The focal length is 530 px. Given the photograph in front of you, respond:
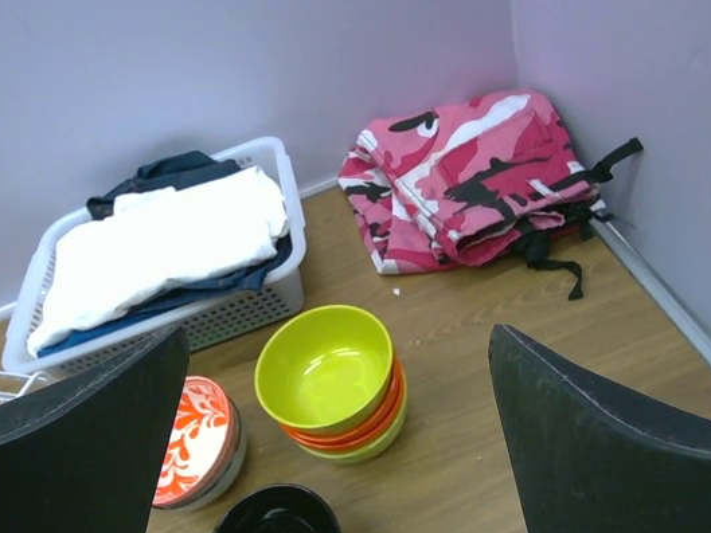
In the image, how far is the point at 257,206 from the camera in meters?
0.594

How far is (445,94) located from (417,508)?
0.539m

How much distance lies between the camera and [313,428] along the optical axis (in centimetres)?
38.0

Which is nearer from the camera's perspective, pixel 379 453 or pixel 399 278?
pixel 379 453

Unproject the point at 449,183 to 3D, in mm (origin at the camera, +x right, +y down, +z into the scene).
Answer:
(114, -101, 638)

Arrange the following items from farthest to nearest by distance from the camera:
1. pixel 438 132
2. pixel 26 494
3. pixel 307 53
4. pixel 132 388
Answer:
pixel 438 132, pixel 307 53, pixel 132 388, pixel 26 494

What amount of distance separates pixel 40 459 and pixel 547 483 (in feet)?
0.300

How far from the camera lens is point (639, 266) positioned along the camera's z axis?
542 millimetres

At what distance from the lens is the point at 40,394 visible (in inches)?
3.81

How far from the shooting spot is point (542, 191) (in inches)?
21.50

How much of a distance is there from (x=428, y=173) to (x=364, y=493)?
38.6 cm

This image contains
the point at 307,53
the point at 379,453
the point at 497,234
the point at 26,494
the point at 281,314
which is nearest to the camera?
the point at 26,494

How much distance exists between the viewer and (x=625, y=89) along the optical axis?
19.83 inches

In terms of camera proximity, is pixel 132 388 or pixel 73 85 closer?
pixel 132 388

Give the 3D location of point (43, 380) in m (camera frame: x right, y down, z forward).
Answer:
(-0.338, 0.124, 0.567)

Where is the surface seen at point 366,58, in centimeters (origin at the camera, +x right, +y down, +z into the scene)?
(1.4, -26.6, 67.3)

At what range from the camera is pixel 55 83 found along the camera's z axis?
1.989 ft

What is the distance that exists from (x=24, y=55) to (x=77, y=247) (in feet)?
0.723

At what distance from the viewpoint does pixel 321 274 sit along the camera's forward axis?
648mm

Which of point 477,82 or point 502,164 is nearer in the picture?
point 502,164

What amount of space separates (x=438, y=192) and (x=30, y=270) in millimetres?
512

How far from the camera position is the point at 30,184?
68.3 centimetres

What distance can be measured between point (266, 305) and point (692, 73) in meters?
0.441
